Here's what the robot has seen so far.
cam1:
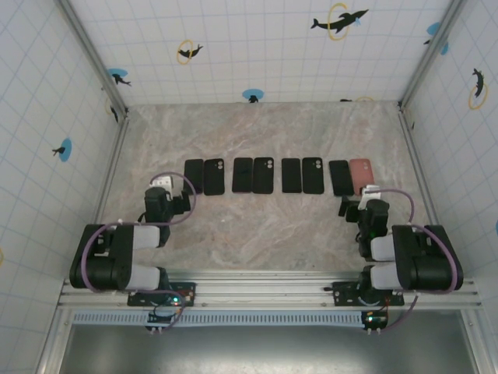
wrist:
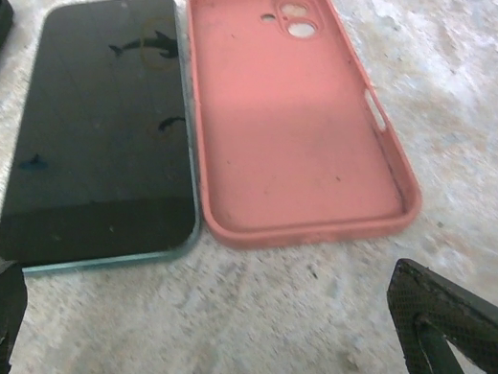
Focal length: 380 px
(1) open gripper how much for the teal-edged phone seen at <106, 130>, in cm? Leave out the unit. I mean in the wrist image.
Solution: 7.0
